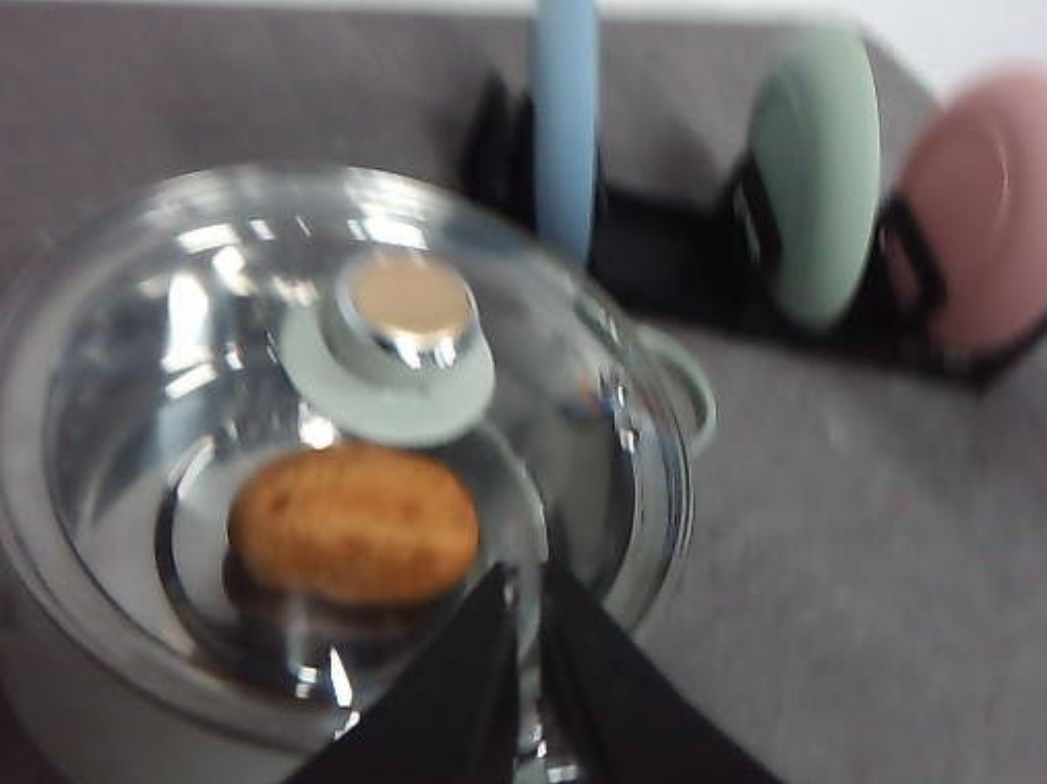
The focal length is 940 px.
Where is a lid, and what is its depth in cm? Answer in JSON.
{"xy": [253, 315], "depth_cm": 39.3}
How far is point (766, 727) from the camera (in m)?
0.461
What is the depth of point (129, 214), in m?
0.346
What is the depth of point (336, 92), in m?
0.680
